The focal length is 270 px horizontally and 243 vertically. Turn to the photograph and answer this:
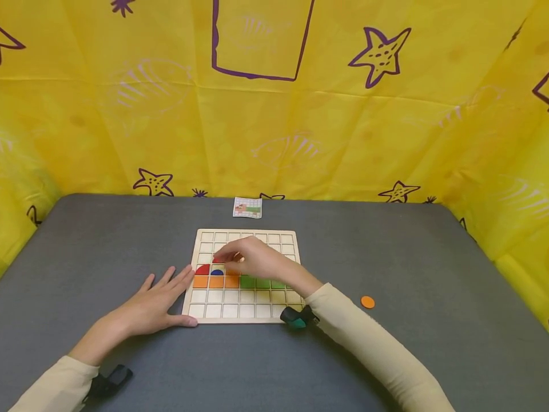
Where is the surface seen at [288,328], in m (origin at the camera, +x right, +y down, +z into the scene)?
(0.023, 0.236, 0.461)

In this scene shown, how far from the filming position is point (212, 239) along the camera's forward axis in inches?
22.82

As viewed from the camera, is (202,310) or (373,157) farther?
(373,157)

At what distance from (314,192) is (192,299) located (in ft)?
1.35

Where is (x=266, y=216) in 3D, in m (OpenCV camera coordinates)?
(-0.020, 0.029, 0.656)

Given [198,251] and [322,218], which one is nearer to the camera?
[198,251]

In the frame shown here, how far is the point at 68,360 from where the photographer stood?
30.9 centimetres

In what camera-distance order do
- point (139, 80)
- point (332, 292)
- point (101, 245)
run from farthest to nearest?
1. point (101, 245)
2. point (139, 80)
3. point (332, 292)

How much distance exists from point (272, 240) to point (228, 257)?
12.8cm

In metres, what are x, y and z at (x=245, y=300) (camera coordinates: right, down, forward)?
(-0.054, 0.193, 0.486)

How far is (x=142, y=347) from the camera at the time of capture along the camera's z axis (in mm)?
407

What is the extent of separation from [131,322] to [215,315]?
0.474 ft

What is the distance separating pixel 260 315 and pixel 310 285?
0.13 meters

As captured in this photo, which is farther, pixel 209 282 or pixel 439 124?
pixel 439 124

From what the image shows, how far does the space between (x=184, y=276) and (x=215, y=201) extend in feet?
0.81

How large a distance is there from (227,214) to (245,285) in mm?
211

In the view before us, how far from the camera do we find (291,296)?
19.92 inches

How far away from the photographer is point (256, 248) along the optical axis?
17.44 inches

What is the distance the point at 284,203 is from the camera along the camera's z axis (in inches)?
27.78

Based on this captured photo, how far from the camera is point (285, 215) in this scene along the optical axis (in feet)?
2.19

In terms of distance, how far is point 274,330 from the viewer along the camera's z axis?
0.46 m

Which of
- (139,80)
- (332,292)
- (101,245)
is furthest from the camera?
(101,245)

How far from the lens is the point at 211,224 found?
60.9cm
